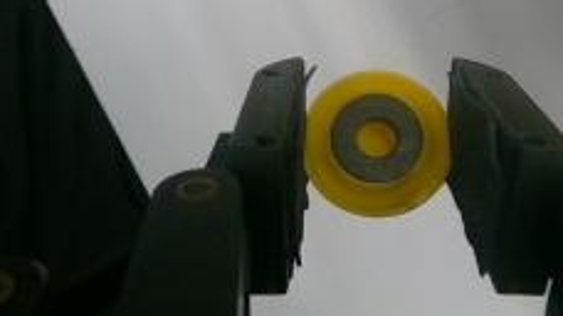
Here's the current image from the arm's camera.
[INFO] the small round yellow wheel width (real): 2.3 centimetres
